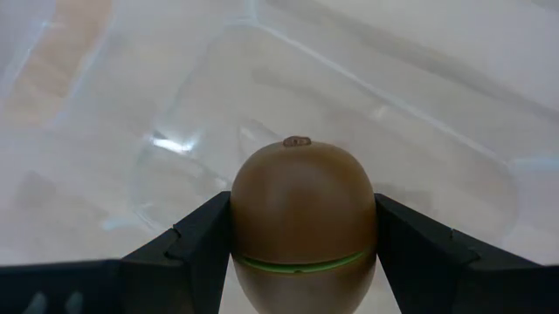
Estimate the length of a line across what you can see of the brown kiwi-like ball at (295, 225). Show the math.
Real span ≈ 4.6 cm
Edges: (233, 225), (376, 225)
Span in pixels = 376 - 233 = 143 px
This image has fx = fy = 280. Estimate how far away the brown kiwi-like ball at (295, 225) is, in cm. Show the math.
Distance = focal length * real span / span in pixels = 280 * 4.6 / 143 = 9.0 cm
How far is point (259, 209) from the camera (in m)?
0.085
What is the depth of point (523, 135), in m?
0.125
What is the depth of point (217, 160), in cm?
14.2
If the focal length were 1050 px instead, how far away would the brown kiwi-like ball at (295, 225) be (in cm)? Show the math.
Distance = focal length * real span / span in pixels = 1050 * 4.6 / 143 = 33.8 cm
